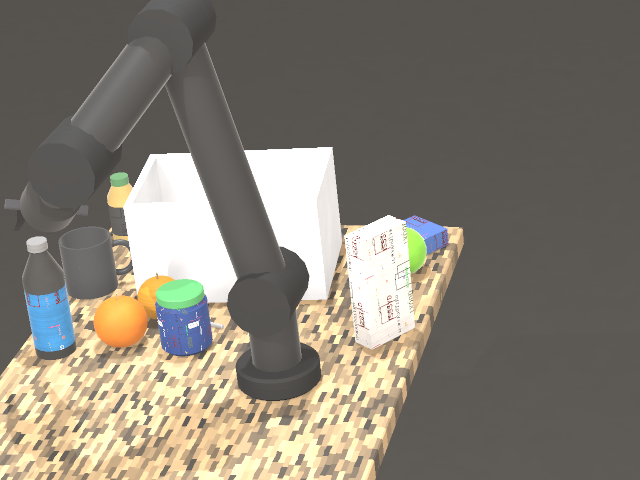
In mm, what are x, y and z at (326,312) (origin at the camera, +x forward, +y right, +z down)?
(2907, 10, 111)

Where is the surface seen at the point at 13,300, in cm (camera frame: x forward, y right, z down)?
(514.1, -82.9, 16.4)

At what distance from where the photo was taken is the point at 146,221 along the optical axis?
115.15 inches

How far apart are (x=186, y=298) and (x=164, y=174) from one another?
1.210ft

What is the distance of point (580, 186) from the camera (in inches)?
214.15

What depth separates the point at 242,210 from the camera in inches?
101.90

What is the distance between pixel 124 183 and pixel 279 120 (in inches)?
116.99

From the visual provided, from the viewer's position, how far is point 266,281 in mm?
2605

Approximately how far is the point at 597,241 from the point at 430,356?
0.73 meters

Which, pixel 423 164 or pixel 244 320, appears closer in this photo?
pixel 244 320

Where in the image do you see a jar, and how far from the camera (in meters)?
(183, 317), 2.792 meters

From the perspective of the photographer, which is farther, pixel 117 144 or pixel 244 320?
pixel 244 320

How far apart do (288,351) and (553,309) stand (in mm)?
2210

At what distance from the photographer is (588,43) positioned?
6.46 metres

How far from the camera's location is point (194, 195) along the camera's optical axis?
10.190 feet

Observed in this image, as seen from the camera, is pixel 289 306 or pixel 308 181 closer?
pixel 289 306

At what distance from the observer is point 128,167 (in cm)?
588.9

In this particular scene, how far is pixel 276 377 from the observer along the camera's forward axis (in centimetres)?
267.2

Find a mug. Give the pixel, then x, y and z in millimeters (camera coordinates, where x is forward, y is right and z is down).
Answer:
(90,262), at (2998, -362, 35)
